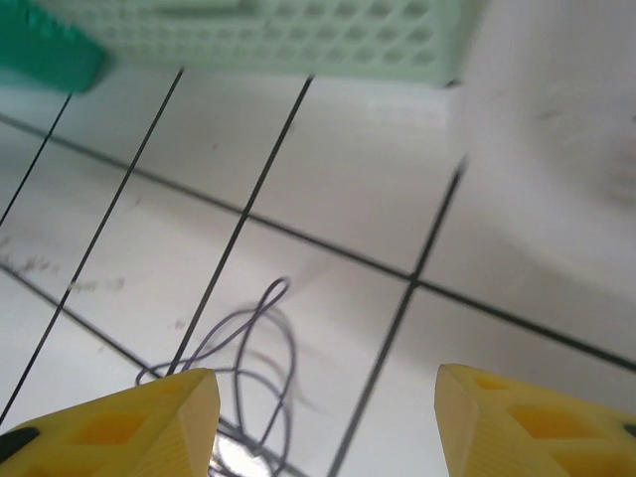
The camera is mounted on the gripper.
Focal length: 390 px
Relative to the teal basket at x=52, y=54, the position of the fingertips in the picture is lower.
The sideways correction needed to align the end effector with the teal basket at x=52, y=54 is 18.1 cm left.
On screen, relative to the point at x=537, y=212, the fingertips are lower.
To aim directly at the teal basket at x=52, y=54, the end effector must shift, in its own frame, up.
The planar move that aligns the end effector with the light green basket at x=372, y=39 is 2.2 cm right and 7.6 cm up.
